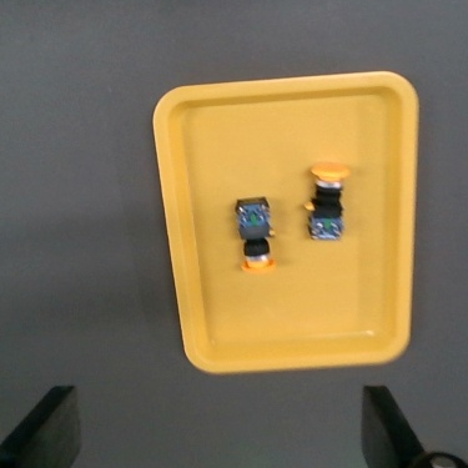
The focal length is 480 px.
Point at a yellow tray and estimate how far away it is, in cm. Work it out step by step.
Position in the image: (332, 306)
Edge pixels: (283, 78), (304, 367)
Size in pixels = sqrt((304 - 283)**2 + (367 - 78)**2) = 290 px
Real size ~ 33.5 cm
Distance from the camera = focal length * real size / size in pixels = 480 * 33.5 / 290 = 55.4 cm
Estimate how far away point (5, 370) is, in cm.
62.0
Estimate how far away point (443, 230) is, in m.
0.551
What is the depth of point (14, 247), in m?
0.564
